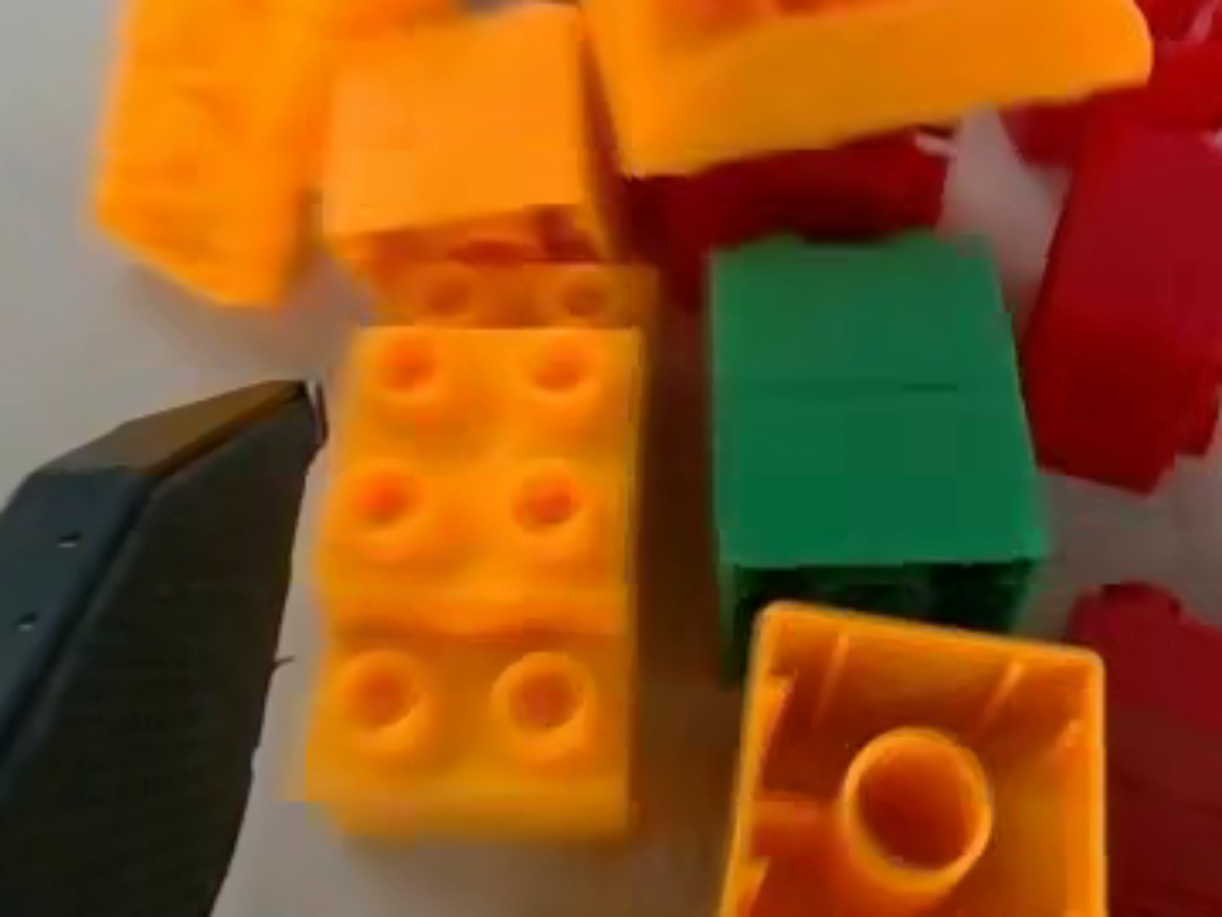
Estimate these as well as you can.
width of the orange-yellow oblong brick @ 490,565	2.9 centimetres.
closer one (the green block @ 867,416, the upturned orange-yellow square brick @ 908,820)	The upturned orange-yellow square brick.
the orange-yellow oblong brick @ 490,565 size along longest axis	4.7 centimetres.
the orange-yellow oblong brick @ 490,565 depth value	12.0 centimetres.
